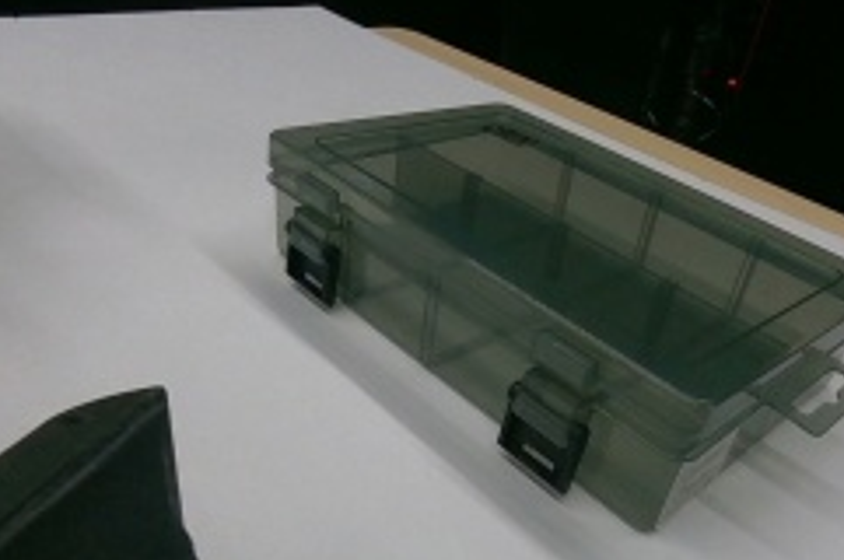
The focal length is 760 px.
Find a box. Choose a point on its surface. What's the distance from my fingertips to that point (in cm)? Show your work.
Where the fingertips would meet: pixel (542, 414), depth: about 11.2 cm
Box: pixel (635, 320), depth: about 27.2 cm
Ahead = object depth - fingertip depth = 27.2 - 11.2 = 16.0 cm
Right of the fingertips: about 4.6 cm
Down from the fingertips: about -2.4 cm
Straight-line distance = sqrt(ahead^2 + right^2 + down^2) = sqrt(16.0^2 + 4.6^2 + (-2.4)^2) = 16.8 cm
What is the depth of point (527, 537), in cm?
21.2
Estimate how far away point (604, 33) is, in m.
1.764
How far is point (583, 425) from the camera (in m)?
0.211
